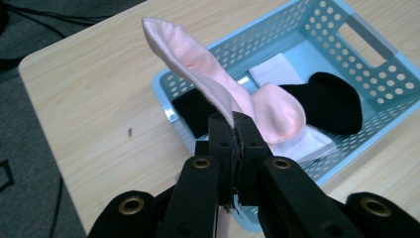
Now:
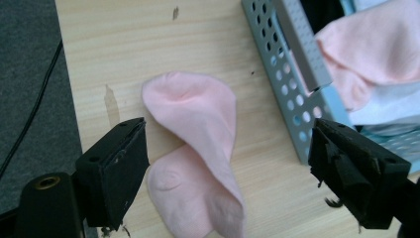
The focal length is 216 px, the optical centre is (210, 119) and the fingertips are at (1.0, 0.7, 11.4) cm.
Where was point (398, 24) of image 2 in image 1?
[267, 105]
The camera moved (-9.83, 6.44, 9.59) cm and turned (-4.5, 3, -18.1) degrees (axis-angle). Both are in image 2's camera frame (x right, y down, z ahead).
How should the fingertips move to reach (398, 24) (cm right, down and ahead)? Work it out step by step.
Match in image 1: (267, 105)
Lens distortion: small
Without the rotation = (267, 105) rotated by (4.5, -3, 18.1) degrees = (260, 105)
Shift in x = 260 − 398 = -138 px
Pixels from centre = 260 − 210 = 50 px
Depth = (focal length × move right − pixels from centre × move ahead) / shift = (216 × (-9.83) − 50 × 9.59) / (-138) = (-2123.28 − 479.5) / (-138) = -2602.78 / (-138) = 18.9 cm
Right of the camera ≈ 16.7 cm
Down from the camera ≈ -8.3 cm
From the fingertips = (right, down, depth) − fingertips = (16.7, -8.3, 18.9) − (1.0, 0.7, 11.4) = (15.7, -9.0, 7.5) cm
Between the fingers? no
